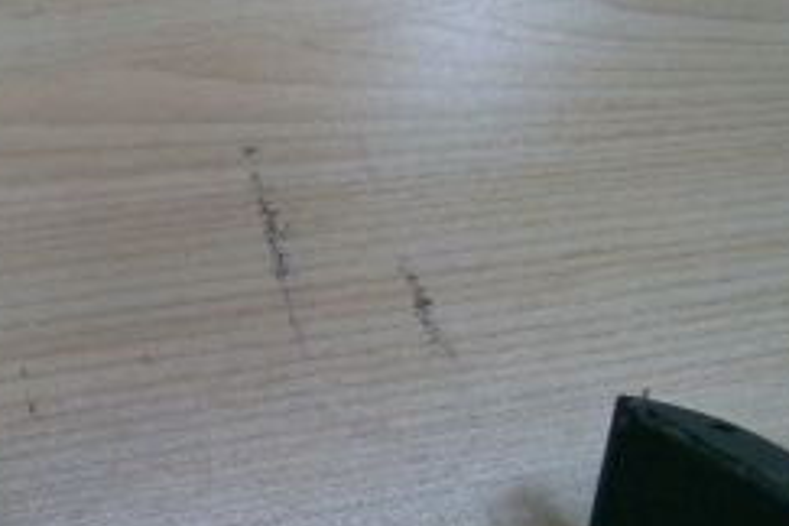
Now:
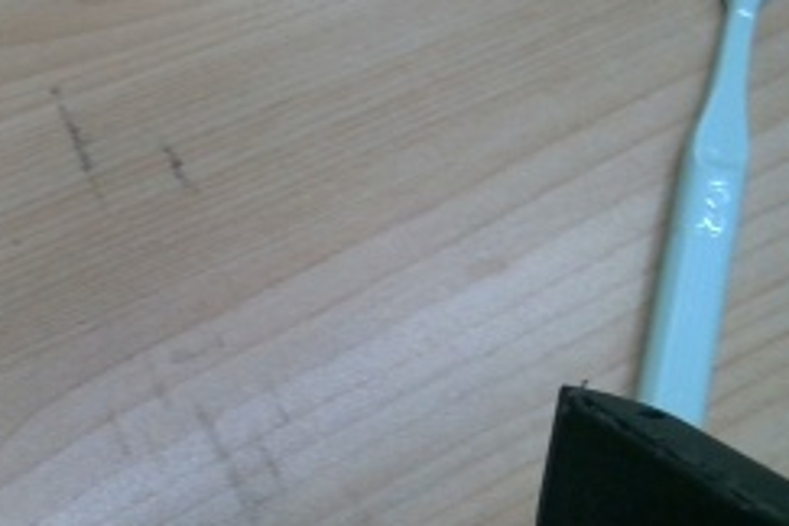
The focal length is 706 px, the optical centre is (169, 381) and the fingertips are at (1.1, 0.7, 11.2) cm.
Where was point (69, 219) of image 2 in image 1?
[241, 345]
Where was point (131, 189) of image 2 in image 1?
[347, 324]
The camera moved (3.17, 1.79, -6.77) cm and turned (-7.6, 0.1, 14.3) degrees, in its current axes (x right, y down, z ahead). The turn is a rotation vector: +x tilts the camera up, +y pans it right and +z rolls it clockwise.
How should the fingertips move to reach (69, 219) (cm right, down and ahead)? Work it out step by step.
Match in image 1: (241, 345)
Lens distortion: small
Without the rotation = (241, 345) rotated by (7.6, -0.1, -14.3) degrees = (218, 234)
Parallax in x = 218 - 69 = 149 px
Pixels from centre = 218 - 169 = 49 px
Depth = (focal length * move right - pixels from centre * move ahead) / parallax = (706 * 3.17 - 49 * (-6.77)) / 149 = (2238.02 - (-331.73)) / 149 = 2569.75 / 149 = 17.2 cm
Right of the camera = (x - centre x) * depth / focal length = (69 - 169) * 17.2 / 706 = -2.4 cm
Down from the camera = (y - centre y) * depth / focal length = (219 - 381) * 17.2 / 706 = -3.9 cm
From the fingertips = (right, down, depth) - fingertips = (-2.4, -3.9, 17.2) - (1.1, 0.7, 11.2) = (-3.5, -4.6, 6.0) cm
Between the fingers? no
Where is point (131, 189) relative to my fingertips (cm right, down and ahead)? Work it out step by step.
Match in image 1: (347, 324)
Lens distortion: small
Without the rotation = (347, 324) rotated by (7.6, -0.1, -14.3) degrees = (318, 186)
Parallax in x = 318 - 131 = 187 px
Pixels from centre = 318 - 169 = 149 px
Depth = (focal length * move right - pixels from centre * move ahead) / parallax = (706 * 3.17 - 149 * (-6.77)) / 187 = (2238.02 - (-1008.73)) / 187 = 3246.75 / 187 = 17.4 cm
Right of the camera = (x - centre x) * depth / focal length = (131 - 169) * 17.4 / 706 = -0.9 cm
Down from the camera = (y - centre y) * depth / focal length = (189 - 381) * 17.4 / 706 = -4.7 cm
From the fingertips = (right, down, depth) - fingertips = (-0.9, -4.7, 17.4) - (1.1, 0.7, 11.2) = (-2.0, -5.4, 6.2) cm
Between the fingers? no
